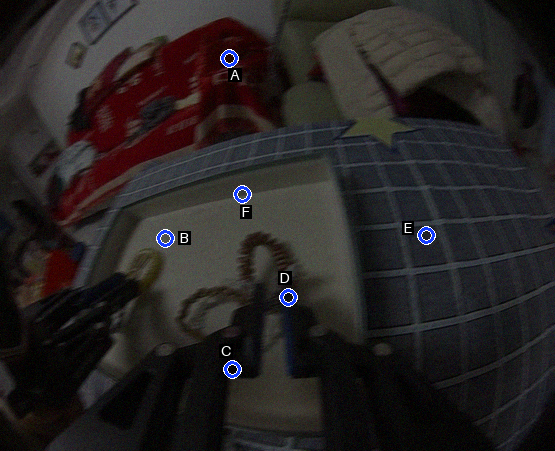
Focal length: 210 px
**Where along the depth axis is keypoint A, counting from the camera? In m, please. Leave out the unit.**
0.783

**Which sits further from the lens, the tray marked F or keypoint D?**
tray marked F

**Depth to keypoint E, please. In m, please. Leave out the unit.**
0.143

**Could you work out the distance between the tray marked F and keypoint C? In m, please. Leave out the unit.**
0.190

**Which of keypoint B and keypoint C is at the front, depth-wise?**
keypoint C

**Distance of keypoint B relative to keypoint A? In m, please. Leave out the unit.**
1.063

